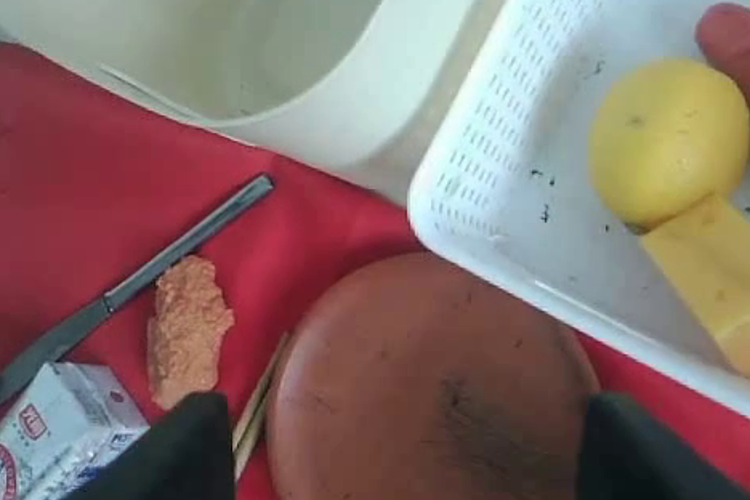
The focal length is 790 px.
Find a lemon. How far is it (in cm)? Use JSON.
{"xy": [669, 141], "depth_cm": 27.6}
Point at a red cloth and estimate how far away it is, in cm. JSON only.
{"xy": [77, 185], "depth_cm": 43.0}
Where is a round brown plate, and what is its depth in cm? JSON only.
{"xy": [427, 406], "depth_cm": 34.0}
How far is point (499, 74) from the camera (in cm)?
28.3
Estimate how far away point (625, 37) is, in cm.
34.3
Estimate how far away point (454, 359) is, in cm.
33.9
